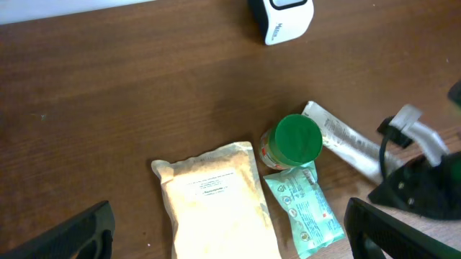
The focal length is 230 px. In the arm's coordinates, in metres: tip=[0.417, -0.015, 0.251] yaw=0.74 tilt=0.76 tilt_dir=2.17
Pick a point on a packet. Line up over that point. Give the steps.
Packet: pixel (213, 196)
Going straight down, the gripper lands at: (206, 204)
Gap right in the image ≈ 0.009 m
Gap up in the image ≈ 0.010 m
Image right, in the arm's axes = (cos(yaw), sin(yaw)) = (cos(0.74), sin(0.74)) = (0.738, 0.674)
Image up, in the arm's axes = (-sin(yaw), cos(yaw)) = (-0.674, 0.738)
Move = gap right × image right + gap up × image up = 0.009 × (0.738, 0.674) + 0.010 × (-0.674, 0.738) = (0.000, 0.013) m
Target = tip + move = (0.417, -0.015) + (0.000, 0.013) = (0.417, -0.002) m
Length of the move = √(0.000² + 0.013²) = 0.013 m
Lined up to begin with (within 0.02 m)? 0.013 < 0.02, so yes
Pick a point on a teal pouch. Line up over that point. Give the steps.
Teal pouch: pixel (318, 231)
Going straight down, the gripper lands at: (206, 204)
Gap right in the image ≈ 0.154 m
Gap up in the image ≈ -0.035 m
Image right, in the arm's axes = (cos(yaw), sin(yaw)) = (cos(0.74), sin(0.74)) = (0.738, 0.674)
Image up, in the arm's axes = (-sin(yaw), cos(yaw)) = (-0.674, 0.738)
Move = gap right × image right + gap up × image up = 0.154 × (0.738, 0.674) + (-0.035) × (-0.674, 0.738) = (0.137, 0.078) m
Target = tip + move = (0.417, -0.015) + (0.137, 0.078) = (0.554, 0.063) m
Length of the move = √(0.137² + 0.078²) = 0.158 m
Lined up to begin with (within 0.02 m)? 0.158 ≥ 0.02, so no
